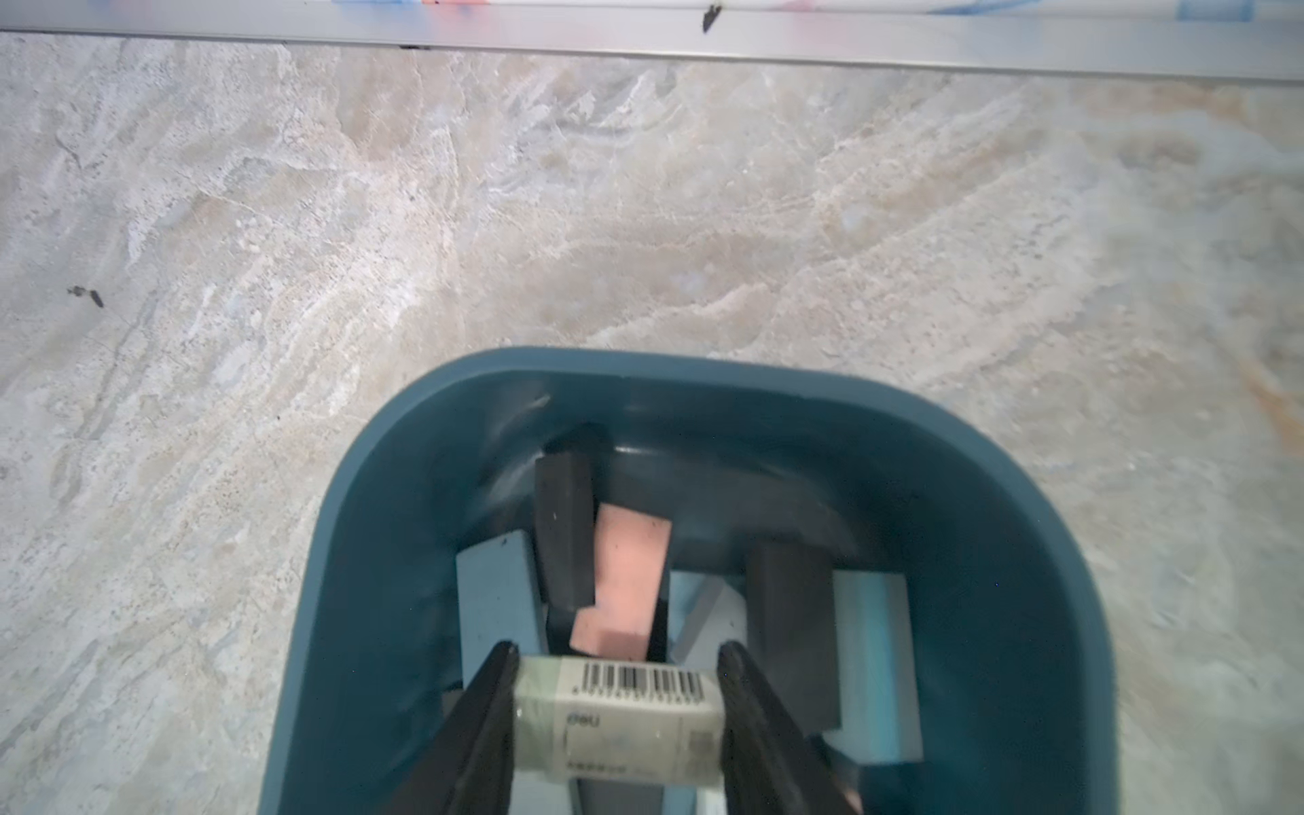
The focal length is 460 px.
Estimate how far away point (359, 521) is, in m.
0.115
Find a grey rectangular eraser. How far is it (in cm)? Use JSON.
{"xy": [564, 473], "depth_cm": 14.7}
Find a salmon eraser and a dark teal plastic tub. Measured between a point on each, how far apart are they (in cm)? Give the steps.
Salmon eraser: at (631, 536), depth ≈ 14.8 cm
Dark teal plastic tub: at (749, 451), depth ≈ 15.0 cm
Gap in the image plane ≈ 4.6 cm
Depth gap = 15.0 - 14.8 = 0.2 cm
Straight-line distance = √(gap in the image plane² + depth gap²) = √(4.6² + 0.2²) = 4.6 cm
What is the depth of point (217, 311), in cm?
20.3
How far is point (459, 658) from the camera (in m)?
0.156
